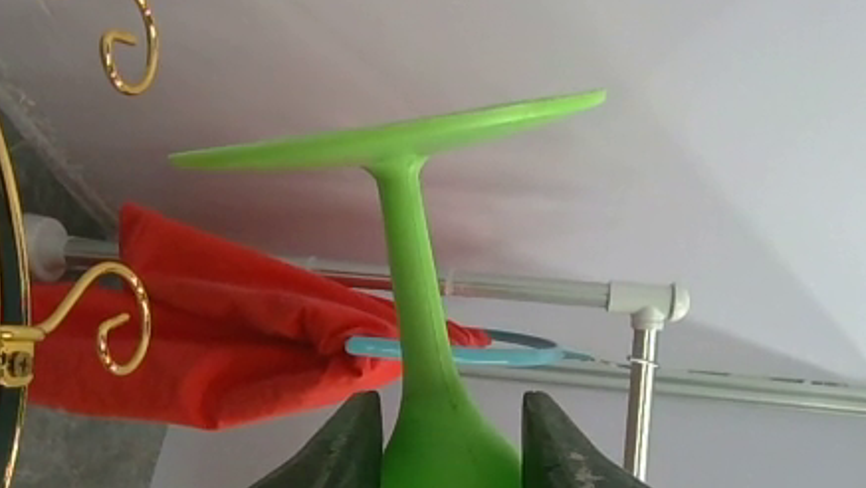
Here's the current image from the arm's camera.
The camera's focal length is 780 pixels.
- The red cloth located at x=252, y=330 sits on which side of the fingers, left or right?
- left
- How far must the end effector move forward until its tips are level with the red cloth in centimetres?
- about 22.9 centimeters
